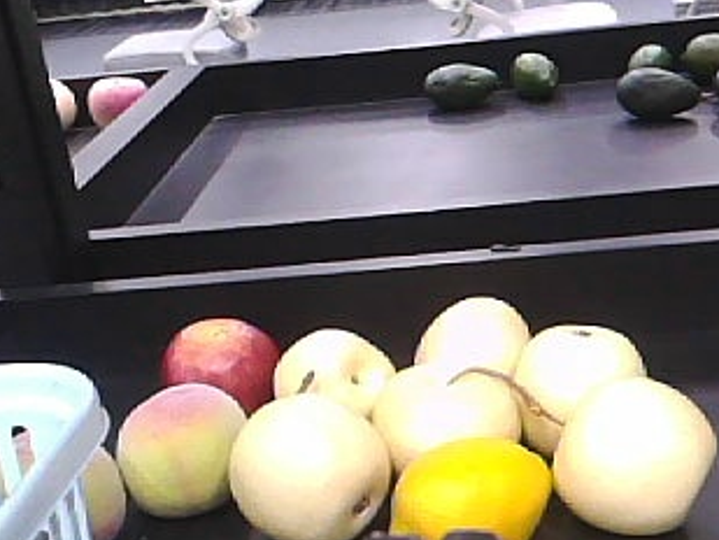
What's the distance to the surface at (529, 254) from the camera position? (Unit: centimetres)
80.8
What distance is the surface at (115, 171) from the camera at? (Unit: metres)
1.220
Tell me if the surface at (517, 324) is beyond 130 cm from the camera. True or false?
false
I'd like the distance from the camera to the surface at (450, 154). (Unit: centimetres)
133.0
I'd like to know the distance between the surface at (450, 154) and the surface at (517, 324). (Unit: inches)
24.7
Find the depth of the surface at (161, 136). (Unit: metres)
1.387
